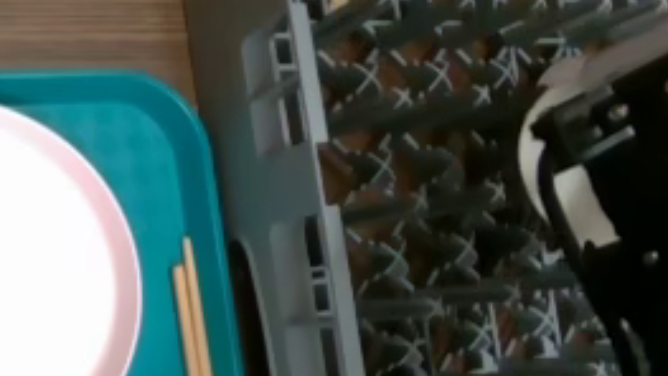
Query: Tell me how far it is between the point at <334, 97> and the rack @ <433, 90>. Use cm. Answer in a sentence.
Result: The rack @ <433, 90> lies at a distance from the point at <334, 97> of about 7.0 centimetres.
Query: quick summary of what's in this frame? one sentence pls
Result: A teal tray holding a round white dish with a pinkish rim and a pair of wooden sticks sits beside a gray plastic rack, with part of a black and white gripper at the right.
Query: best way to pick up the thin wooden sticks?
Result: Grip both together, gently, near the middle
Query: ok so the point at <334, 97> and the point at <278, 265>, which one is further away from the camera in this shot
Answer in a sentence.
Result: Checking the point at <334, 97> against the point at <278, 265>, the farther from the camera turns out to be the point at <334, 97>.
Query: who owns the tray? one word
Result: Unknown
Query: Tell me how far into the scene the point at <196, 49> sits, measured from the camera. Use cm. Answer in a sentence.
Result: The depth at the point at <196, 49> is 46.2 centimetres.
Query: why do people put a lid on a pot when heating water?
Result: A lid traps heat and steam, so the water boils faster and uses less energy.
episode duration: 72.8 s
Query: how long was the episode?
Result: The episode lasted 72.8 s.
